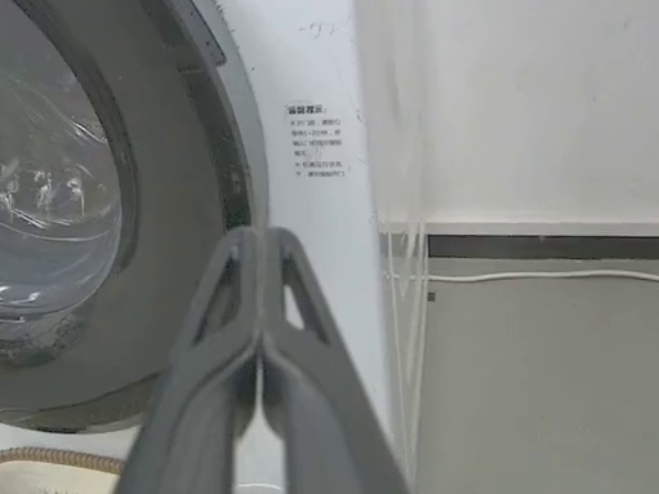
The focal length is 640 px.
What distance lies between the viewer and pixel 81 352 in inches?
17.17

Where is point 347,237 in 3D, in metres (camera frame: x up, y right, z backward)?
(0.006, 0.010, -0.391)

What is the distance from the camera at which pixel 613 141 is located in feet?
2.90

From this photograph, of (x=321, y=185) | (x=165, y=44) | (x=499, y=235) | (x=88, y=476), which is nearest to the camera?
(x=165, y=44)

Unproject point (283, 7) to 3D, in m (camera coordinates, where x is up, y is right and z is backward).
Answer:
(0.124, -0.024, -0.319)

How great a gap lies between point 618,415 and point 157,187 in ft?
2.07

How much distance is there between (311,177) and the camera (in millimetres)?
372

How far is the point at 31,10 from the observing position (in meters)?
0.32

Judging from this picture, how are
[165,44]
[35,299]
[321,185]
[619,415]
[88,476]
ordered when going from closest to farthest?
[165,44] < [321,185] < [35,299] < [88,476] < [619,415]

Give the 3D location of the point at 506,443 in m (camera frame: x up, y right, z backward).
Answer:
(-0.219, 0.195, -0.752)

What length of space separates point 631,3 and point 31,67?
0.70 m

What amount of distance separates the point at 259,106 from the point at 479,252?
0.72 metres

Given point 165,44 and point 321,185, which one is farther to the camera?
point 321,185

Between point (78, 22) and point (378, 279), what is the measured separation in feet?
0.76

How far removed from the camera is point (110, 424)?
1.522ft

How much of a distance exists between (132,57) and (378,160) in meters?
0.16

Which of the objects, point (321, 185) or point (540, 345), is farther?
point (540, 345)

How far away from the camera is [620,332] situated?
2.863 ft

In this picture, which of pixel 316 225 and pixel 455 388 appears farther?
pixel 455 388

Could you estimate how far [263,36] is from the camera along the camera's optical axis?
32.9 cm

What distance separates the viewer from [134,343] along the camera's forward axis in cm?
41.6

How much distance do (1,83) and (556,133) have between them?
71.4 centimetres

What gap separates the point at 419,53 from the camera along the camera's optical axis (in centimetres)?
84.1
